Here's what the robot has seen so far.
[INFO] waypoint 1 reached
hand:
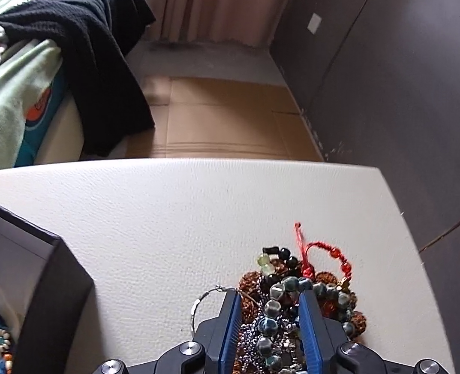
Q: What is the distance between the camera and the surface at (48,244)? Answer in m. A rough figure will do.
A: 0.09 meters.
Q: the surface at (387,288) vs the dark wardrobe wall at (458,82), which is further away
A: The dark wardrobe wall at (458,82).
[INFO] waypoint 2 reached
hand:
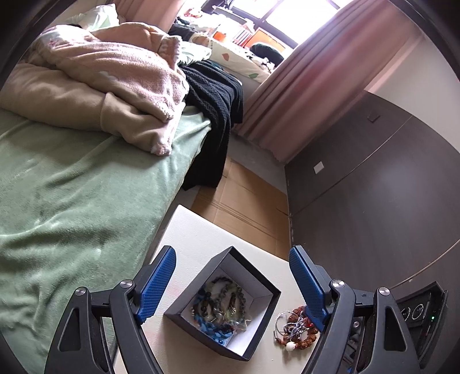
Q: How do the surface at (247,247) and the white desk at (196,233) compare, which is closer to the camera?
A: The white desk at (196,233).
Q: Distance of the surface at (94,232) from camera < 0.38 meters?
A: Yep.
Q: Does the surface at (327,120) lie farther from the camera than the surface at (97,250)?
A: Yep.
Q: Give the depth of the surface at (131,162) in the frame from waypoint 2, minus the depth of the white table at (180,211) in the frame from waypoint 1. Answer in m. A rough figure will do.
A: 0.08 meters.
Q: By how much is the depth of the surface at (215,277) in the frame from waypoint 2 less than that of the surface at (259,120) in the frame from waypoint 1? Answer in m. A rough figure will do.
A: 0.76 meters.
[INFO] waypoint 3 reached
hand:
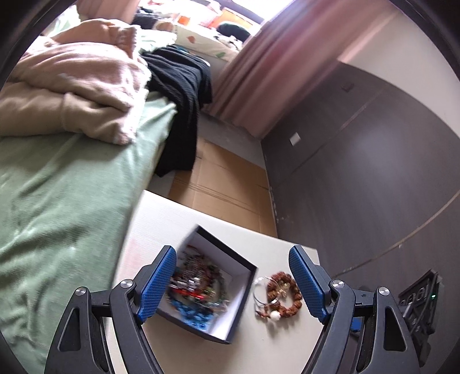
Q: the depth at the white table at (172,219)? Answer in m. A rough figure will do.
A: 0.26 meters.
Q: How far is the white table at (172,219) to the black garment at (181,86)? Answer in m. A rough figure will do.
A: 0.45 meters.
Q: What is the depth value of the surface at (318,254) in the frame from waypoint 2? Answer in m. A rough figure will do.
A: 0.86 meters.
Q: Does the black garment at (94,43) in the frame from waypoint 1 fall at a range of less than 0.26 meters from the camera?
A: Nope.
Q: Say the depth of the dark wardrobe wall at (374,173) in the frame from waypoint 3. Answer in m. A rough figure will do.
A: 0.61 meters.
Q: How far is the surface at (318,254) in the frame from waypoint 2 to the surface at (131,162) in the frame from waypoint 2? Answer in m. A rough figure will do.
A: 0.95 meters.
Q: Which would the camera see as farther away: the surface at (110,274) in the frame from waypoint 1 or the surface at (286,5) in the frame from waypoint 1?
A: The surface at (286,5) in the frame from waypoint 1.
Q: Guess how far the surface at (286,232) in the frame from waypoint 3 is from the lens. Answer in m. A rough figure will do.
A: 1.01 meters.
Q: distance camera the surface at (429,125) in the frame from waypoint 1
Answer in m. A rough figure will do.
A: 0.48 meters.
